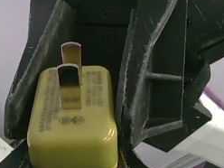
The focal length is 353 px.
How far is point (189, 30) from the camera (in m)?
0.255
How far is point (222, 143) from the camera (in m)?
0.362
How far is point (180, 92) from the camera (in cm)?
17.1
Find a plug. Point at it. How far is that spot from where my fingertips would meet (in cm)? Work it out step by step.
Where the fingertips would meet: at (78, 139), depth ≈ 14.8 cm
Plug: at (72, 143), depth ≈ 10.1 cm
Forward = object depth − fingertip depth = 10.1 − 14.8 = -4.7 cm
Right of the fingertips ≈ 0.1 cm
Down from the fingertips ≈ -0.7 cm
Straight-line distance = √(forward² + right² + down²) = √((-4.7)² + 0.1² + (-0.7)²) = 4.8 cm
